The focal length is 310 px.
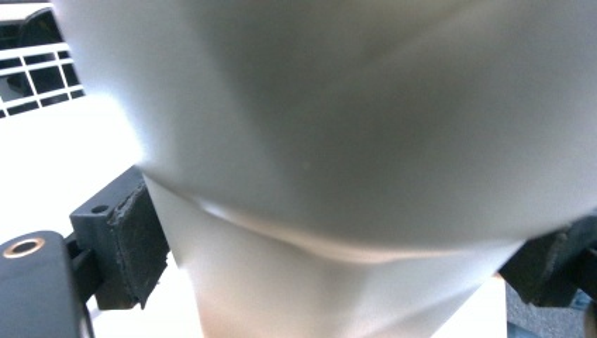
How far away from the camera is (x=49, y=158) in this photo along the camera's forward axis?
0.221 meters

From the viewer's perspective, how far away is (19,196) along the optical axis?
7.43 inches

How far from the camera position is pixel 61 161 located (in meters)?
0.220

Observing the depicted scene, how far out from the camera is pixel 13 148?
0.227m

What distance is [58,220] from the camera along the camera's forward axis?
17.5cm

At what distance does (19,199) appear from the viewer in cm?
18.6

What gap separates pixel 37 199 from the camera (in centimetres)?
18.7
